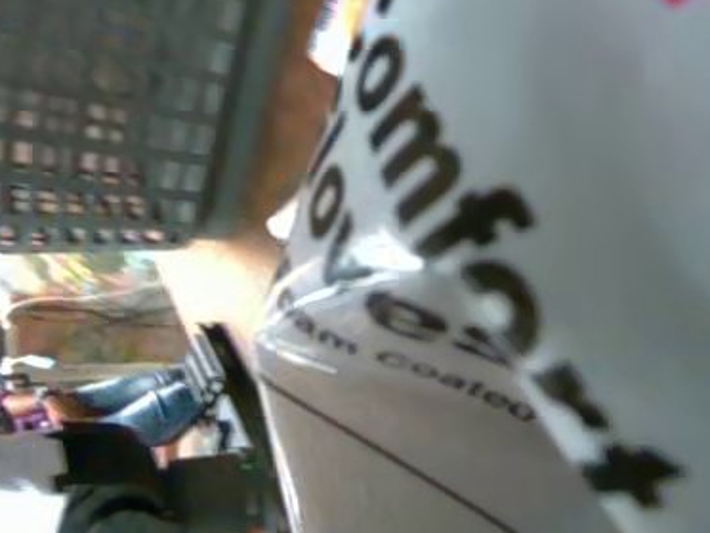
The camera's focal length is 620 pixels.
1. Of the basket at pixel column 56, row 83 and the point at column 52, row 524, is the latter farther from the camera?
No.
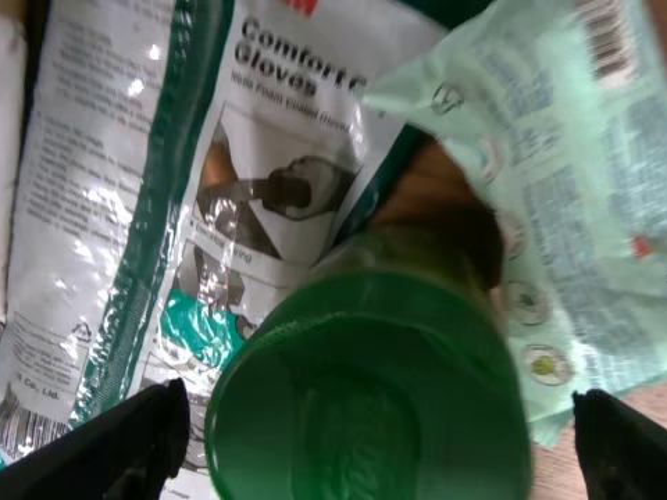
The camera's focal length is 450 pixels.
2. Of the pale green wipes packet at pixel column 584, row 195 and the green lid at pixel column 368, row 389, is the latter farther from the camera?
No.
